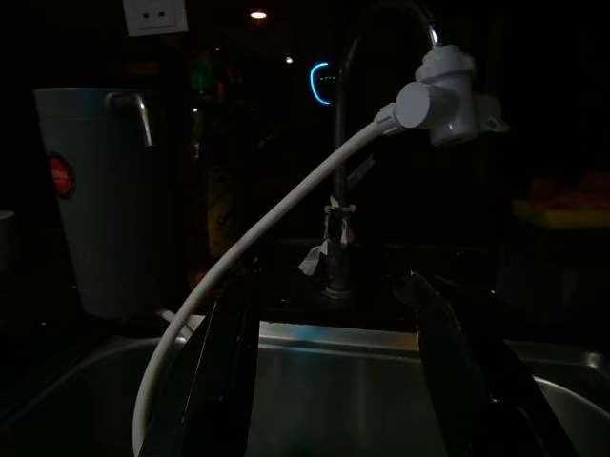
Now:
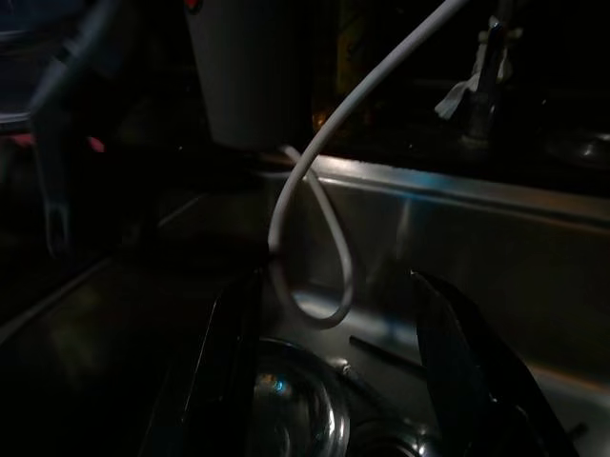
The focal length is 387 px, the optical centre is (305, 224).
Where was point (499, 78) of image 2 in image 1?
[344, 243]
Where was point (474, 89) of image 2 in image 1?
[325, 254]
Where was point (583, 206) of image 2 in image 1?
hidden
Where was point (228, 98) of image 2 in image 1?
[100, 270]
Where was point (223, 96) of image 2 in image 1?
[95, 268]
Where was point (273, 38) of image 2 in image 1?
[146, 216]
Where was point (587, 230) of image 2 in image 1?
hidden
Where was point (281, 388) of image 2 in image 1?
out of view
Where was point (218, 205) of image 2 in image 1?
[85, 383]
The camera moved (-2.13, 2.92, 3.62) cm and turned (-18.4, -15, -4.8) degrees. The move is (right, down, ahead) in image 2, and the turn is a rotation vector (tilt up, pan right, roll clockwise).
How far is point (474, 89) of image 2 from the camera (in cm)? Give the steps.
In image 1: (325, 254)
Lens distortion: small
Corrected for the turn = (325, 254) rotated by (18.4, 15, 4.8) degrees = (436, 132)
Disparity in y = 132 − 89 = 43 px
Pixels from centre = 132 − 224 = -92 px
Depth = (focal length × move down − pixels from centre × move ahead) / disparity = (387 × 2.92 − (-92) × 3.62) / 43 = (1130.04 − (-333.04)) / 43 = 1463.08 / 43 = 34.0 cm
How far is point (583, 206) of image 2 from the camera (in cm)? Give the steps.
In image 1: hidden, so can't triangulate
Estimated depth ≈ 33.4 cm
